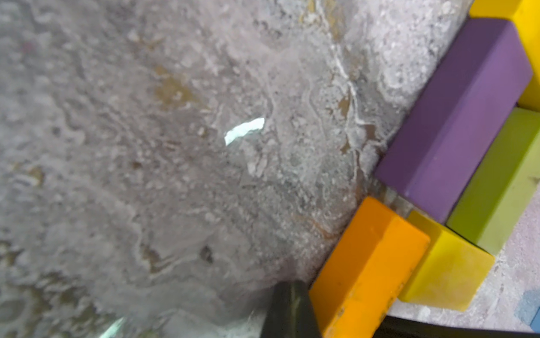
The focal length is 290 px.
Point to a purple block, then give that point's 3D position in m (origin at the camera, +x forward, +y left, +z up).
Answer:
(457,118), at (0.084, -0.058, 0.014)

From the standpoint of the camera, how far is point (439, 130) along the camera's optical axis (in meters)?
0.085

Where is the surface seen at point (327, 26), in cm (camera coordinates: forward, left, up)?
(6.9, -1.5, 3.4)

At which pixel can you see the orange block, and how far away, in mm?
(368, 270), 94 mm

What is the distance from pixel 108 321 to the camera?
7.7 centimetres

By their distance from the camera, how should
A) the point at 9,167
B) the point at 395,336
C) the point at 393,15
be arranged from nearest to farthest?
the point at 9,167 < the point at 393,15 < the point at 395,336

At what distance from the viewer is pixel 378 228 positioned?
0.305 feet

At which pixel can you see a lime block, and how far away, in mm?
(505, 180), 119 mm

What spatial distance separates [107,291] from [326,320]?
63 millimetres

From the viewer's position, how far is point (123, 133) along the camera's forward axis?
61 mm

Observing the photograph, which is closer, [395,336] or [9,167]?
[9,167]

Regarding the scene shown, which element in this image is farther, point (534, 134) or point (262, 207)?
point (534, 134)

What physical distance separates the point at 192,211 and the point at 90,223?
2.1 cm

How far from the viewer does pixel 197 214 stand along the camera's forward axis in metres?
0.076

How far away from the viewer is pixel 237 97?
0.068 meters

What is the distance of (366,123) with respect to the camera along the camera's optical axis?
0.290 feet

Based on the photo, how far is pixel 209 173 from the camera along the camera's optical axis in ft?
0.238

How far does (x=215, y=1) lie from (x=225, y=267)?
0.065 m

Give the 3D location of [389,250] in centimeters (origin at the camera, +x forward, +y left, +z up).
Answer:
(9.4, -3.9, -2.4)
